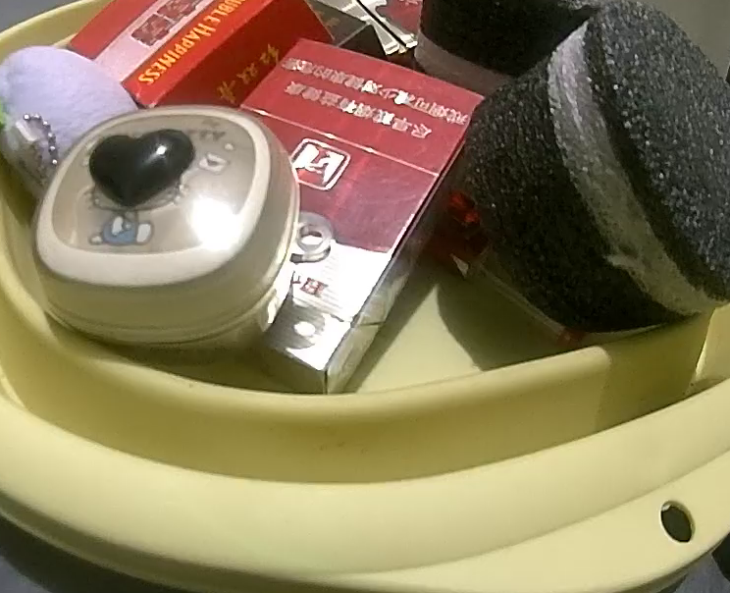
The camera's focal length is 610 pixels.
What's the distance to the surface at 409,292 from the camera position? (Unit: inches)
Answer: 5.8 inches
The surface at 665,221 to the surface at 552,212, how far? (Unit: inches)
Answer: 0.9 inches
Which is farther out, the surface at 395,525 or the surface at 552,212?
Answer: the surface at 552,212
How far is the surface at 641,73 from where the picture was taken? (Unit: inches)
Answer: 3.6 inches
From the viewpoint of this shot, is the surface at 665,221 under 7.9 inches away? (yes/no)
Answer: yes
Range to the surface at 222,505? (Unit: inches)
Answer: 2.5 inches
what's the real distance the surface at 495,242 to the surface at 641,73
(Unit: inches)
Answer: 1.9 inches
